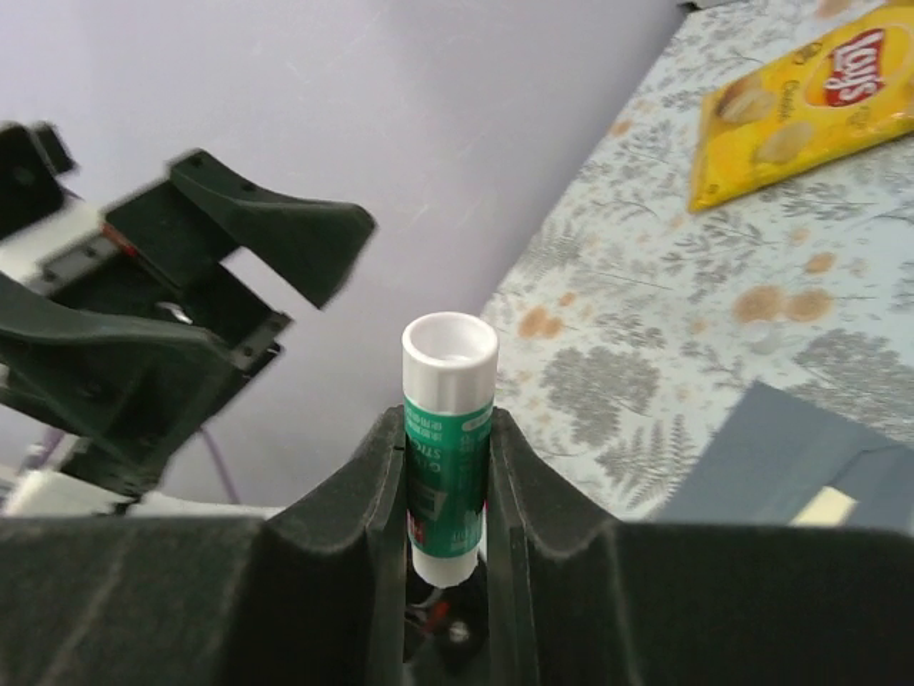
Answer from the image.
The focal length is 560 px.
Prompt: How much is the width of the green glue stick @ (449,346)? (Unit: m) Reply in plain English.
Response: For the green glue stick @ (449,346), the width is 0.016 metres.

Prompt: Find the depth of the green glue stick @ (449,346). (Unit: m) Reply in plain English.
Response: The green glue stick @ (449,346) appears at a camera distance of 0.114 metres.

